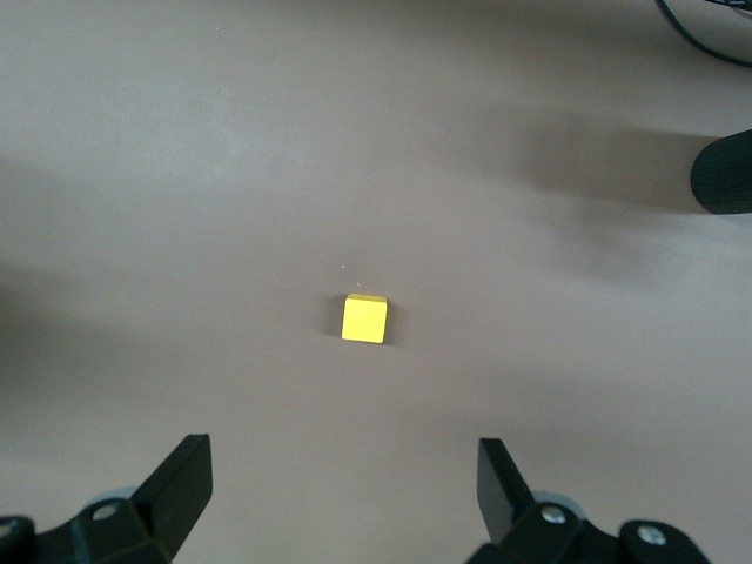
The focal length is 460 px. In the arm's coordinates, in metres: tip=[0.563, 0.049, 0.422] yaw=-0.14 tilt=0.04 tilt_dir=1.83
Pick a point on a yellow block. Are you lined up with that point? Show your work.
Yellow block: pixel (364, 323)
Spot straight below the gripper: (372, 310)
Error right in the image ≈ -0.008 m
Error up in the image ≈ -0.015 m
Image right, in the arm's axes = (cos(yaw), sin(yaw)) = (cos(-0.14), sin(-0.14)) = (0.990, -0.140)
Image up, in the arm's axes = (-sin(yaw), cos(yaw)) = (0.140, 0.990)
Move = error right * image right + error up * image up = -0.008 * (0.990, -0.140) + (-0.015) * (0.140, 0.990) = (-0.010, -0.014) m
Goal = tip + move = (0.563, 0.049) + (-0.010, -0.014) = (0.553, 0.035) m
Length of the move = sqrt((-0.010)^2 + (-0.014)^2) = 0.017 m
Lined up (within 0.02 m)? 0.017 < 0.02, so yes
